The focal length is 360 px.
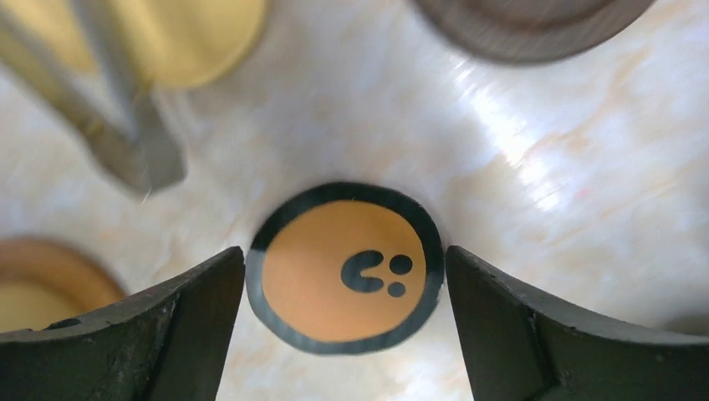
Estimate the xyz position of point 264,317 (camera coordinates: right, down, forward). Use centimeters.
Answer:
(-4.3, 5.5, 17.2)

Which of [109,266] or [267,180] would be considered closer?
[267,180]

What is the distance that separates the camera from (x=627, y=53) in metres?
0.121

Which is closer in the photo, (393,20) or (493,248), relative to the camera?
(393,20)

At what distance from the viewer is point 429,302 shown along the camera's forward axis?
0.523ft

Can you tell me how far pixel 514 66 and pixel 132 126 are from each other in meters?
0.129

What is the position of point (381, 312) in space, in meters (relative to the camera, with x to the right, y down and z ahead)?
(0.012, 0.049, 0.163)

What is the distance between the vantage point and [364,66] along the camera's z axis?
5.19 inches

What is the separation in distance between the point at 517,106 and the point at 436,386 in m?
0.133

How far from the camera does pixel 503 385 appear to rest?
9.3 cm

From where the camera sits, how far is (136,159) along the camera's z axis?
114 mm

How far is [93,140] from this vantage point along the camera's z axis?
11.6 centimetres

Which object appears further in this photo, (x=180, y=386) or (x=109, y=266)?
(x=109, y=266)

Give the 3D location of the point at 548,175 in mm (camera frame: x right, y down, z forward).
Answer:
(74, -11, 137)

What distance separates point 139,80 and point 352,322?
0.128 meters

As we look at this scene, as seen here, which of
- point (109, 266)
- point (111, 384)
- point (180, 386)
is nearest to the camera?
point (111, 384)

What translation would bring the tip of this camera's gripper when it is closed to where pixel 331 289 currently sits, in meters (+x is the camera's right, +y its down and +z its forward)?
(-0.006, 0.018, 0.013)

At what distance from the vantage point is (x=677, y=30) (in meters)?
0.117

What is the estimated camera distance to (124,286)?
175 mm

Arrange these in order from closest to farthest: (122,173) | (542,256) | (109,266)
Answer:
(122,173) → (542,256) → (109,266)

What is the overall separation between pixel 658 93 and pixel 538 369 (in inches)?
4.30

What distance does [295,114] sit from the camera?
140mm

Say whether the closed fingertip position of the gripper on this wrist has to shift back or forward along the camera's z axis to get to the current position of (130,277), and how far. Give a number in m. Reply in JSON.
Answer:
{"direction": "forward", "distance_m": 0.025}

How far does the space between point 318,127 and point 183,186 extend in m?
0.066

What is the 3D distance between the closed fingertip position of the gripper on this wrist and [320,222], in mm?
16

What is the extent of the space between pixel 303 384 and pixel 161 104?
0.147 metres

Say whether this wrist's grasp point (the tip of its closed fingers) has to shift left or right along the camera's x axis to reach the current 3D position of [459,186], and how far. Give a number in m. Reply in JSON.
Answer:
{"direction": "right", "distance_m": 0.045}
